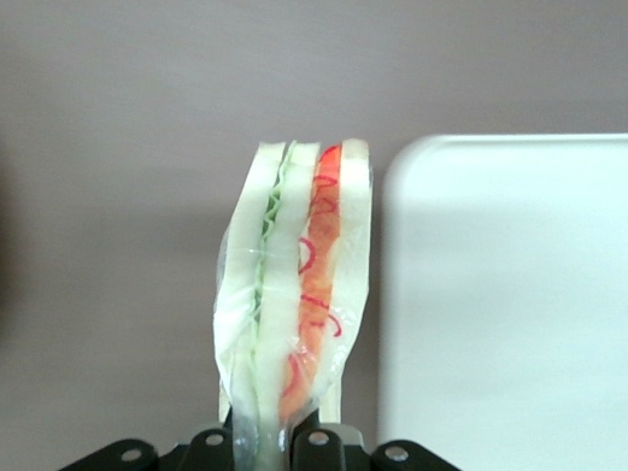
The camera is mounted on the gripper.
- the point at column 620, row 327 camera depth: 314 millimeters.
- camera range to the point at column 463, row 154: 287 millimeters.
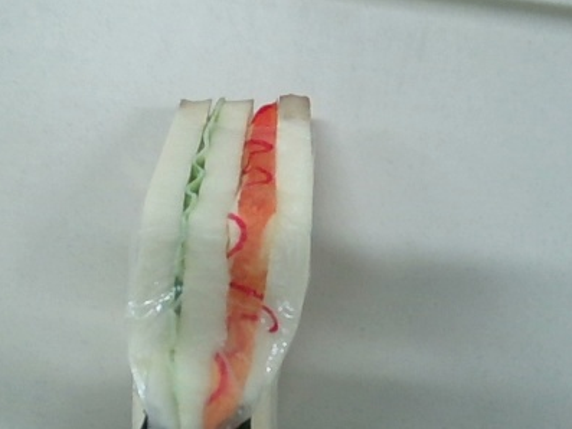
- the point at column 421, row 362 camera depth: 240 millimeters.
- camera range to the point at column 111, row 91: 219 millimeters.
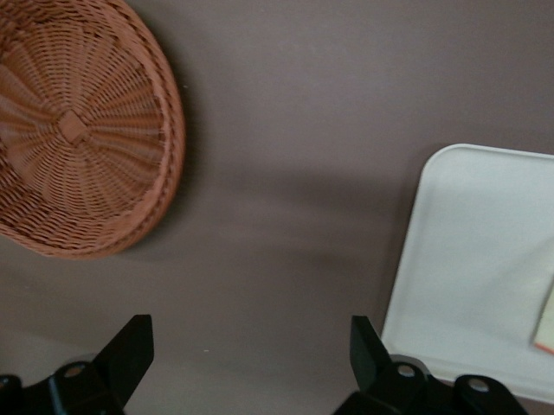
- the point at column 115, row 177 camera depth: 386 millimeters.
- camera range to the point at column 389, row 333: 390 millimeters.
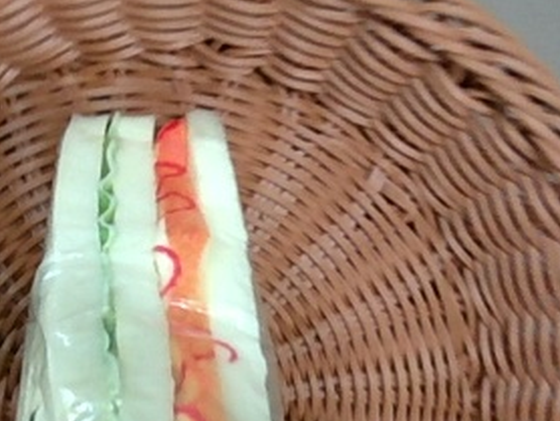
- the point at column 17, row 222 camera depth: 241 millimeters.
- camera range to the point at column 17, row 299: 241 millimeters.
